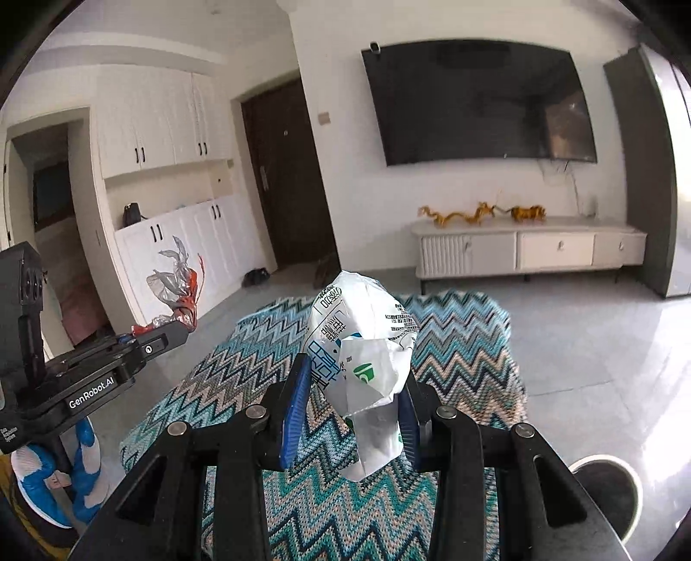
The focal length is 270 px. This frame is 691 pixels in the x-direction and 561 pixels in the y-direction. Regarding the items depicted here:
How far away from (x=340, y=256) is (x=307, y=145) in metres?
1.20

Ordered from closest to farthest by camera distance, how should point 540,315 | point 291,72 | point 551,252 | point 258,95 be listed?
point 540,315 → point 551,252 → point 291,72 → point 258,95

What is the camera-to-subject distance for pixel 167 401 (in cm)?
39.3

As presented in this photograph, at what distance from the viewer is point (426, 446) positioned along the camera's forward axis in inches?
2.77

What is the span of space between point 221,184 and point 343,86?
1.62m

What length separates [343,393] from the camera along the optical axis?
105 millimetres

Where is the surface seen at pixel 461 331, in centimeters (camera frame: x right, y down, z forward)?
(19.9, 6.9, 45.1)

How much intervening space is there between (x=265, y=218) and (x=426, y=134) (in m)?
1.91

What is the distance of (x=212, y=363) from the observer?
49.6 cm

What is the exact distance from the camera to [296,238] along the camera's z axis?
269.3 cm

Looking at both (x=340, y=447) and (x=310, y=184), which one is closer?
(x=340, y=447)

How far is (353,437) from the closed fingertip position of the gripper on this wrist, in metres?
0.22

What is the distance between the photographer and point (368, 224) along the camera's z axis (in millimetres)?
1810

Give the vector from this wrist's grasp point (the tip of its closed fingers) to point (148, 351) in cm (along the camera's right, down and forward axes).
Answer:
(-13.6, 0.2, 0.8)

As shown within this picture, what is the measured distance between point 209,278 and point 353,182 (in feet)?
4.84

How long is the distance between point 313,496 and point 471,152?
5.797ft

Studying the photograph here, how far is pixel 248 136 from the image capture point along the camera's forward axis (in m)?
2.34

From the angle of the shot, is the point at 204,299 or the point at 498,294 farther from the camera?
the point at 204,299

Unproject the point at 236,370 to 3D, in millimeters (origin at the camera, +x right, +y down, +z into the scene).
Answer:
(-219, 148, 463)

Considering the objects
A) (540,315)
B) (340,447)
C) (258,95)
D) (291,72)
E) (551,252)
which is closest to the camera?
(340,447)

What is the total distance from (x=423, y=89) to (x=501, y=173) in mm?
726

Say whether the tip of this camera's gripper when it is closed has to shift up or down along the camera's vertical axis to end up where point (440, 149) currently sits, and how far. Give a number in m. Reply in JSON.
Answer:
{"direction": "up", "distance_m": 0.927}

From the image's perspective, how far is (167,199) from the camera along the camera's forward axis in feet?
5.98

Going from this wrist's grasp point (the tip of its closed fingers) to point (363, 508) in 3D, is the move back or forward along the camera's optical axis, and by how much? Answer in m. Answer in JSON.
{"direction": "forward", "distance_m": 0.076}

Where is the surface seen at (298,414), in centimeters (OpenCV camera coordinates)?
(-1.9, 4.4, 8.9)

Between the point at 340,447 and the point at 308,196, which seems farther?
the point at 308,196

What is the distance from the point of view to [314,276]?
235.8 centimetres
